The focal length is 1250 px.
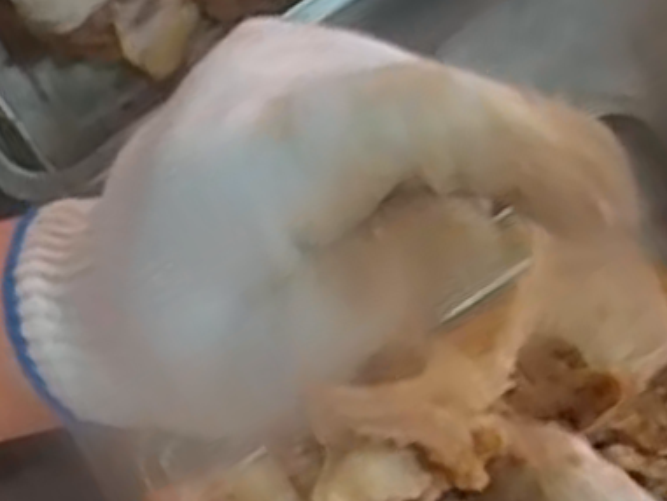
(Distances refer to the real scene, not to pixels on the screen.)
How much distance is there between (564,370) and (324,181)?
9.6 cm

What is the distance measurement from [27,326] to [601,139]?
0.462ft

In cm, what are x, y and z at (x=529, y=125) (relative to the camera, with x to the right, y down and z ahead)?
(3.6, -2.3, 23.3)

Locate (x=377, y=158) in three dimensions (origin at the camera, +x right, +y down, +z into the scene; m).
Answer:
(0.008, -0.017, 0.231)

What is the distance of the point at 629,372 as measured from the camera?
11.74 inches

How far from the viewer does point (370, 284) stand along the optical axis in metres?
0.248

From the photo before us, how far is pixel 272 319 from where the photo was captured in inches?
10.23

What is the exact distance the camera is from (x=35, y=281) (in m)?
0.301

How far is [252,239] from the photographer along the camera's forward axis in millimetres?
253

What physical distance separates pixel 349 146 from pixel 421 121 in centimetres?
1.4

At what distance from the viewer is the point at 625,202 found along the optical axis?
241 millimetres

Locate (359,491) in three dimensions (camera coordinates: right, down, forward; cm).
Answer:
(0.5, 4.8, 24.7)

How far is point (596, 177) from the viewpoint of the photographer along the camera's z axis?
0.780 feet

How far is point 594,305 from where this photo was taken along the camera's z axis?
0.296 metres

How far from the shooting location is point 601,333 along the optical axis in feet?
0.975
